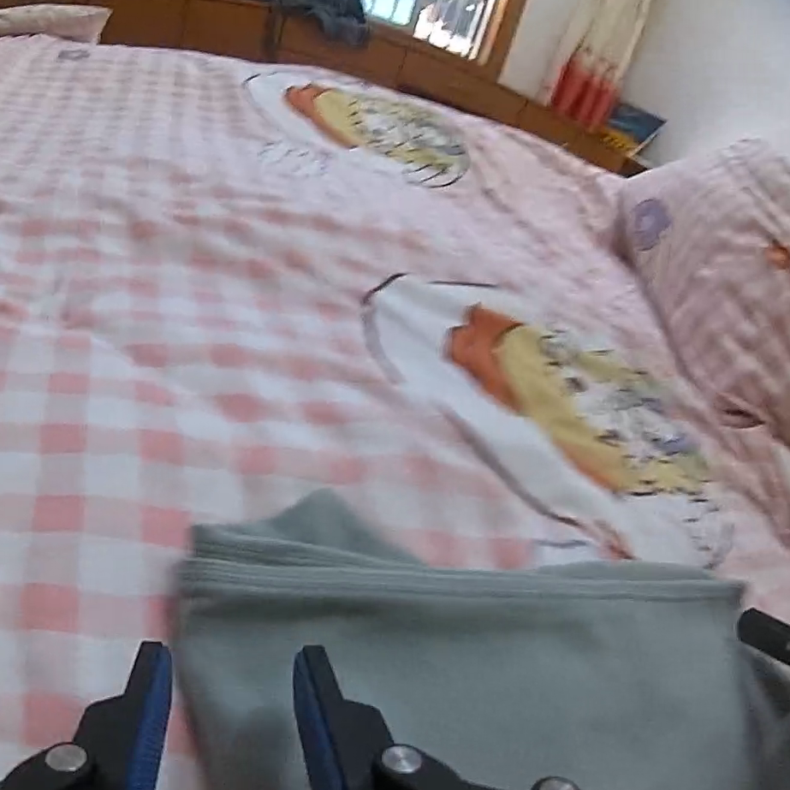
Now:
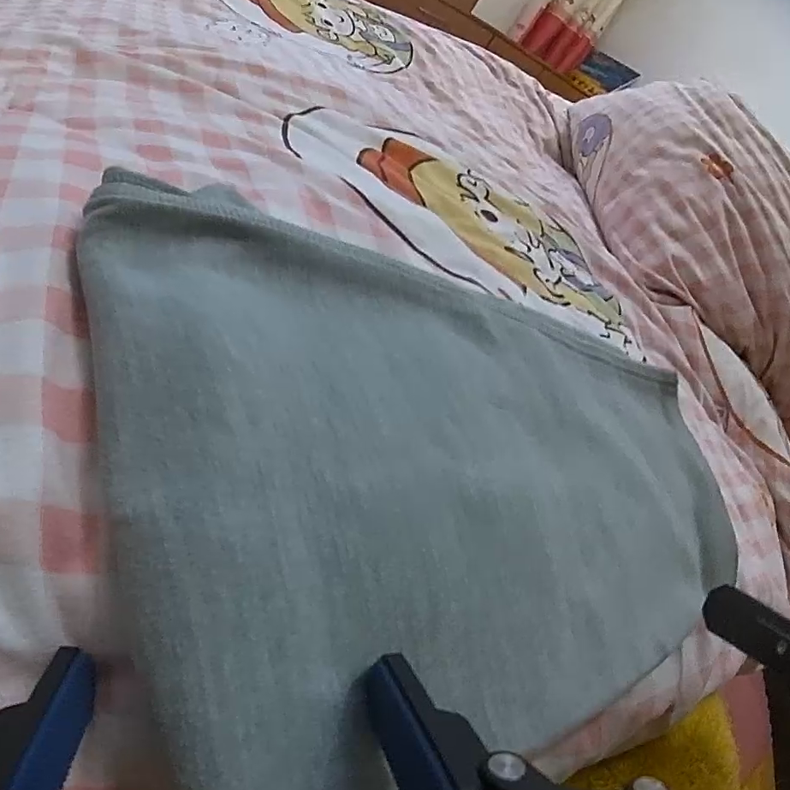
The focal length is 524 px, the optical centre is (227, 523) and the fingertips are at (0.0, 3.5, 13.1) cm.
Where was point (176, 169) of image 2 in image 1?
[268, 441]
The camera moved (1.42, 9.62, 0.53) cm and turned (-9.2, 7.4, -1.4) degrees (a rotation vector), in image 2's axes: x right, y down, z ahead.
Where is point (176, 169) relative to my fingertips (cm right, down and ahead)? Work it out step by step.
Same point in image 1: (268, 441)
Lens distortion: too large to triangulate
Depth: about 20.1 cm
Right of the camera: about -2.3 cm
Down from the camera: about -16.3 cm
Offset = (right, down, depth) - fingertips = (-2.3, -16.3, 20.1) - (0.0, 3.5, 13.1) = (-2.3, -19.8, 7.0) cm
Between the fingers? no
